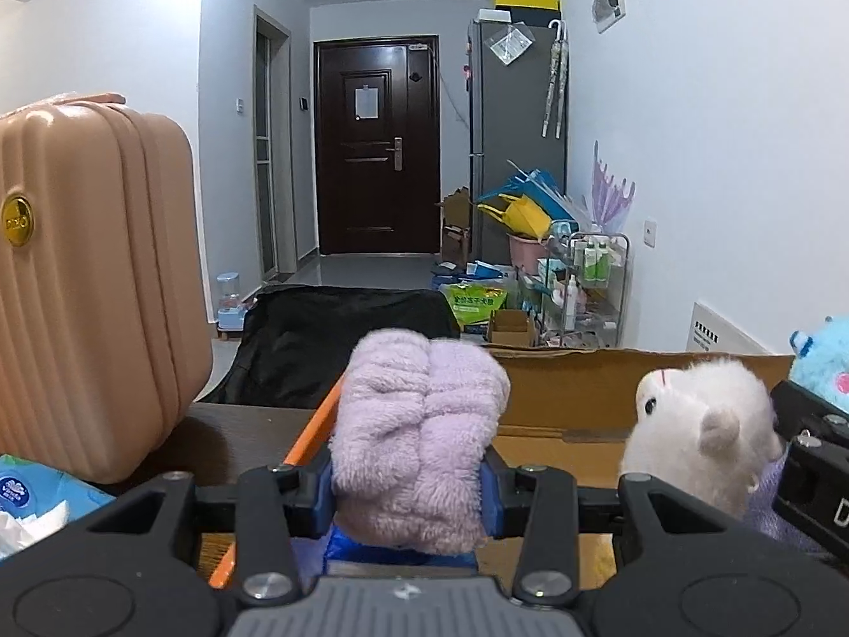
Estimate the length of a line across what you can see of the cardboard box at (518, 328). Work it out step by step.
Actual size ≈ 20.7 cm
Opposite edges: (488, 326), (536, 330)
Apparent size = √((536 − 488)² + (330 − 326)²) = 48 px
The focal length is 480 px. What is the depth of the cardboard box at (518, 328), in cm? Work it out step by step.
Distance from the camera = focal length × actual size / apparent size = 480 × 20.7 / 48 = 207.0 cm
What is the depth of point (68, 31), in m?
1.90
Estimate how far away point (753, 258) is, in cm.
88.7
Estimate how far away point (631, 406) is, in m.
0.30
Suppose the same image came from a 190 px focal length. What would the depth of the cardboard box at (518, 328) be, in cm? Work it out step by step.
Distance from the camera = focal length × actual size / apparent size = 190 × 20.7 / 48 = 81.9 cm
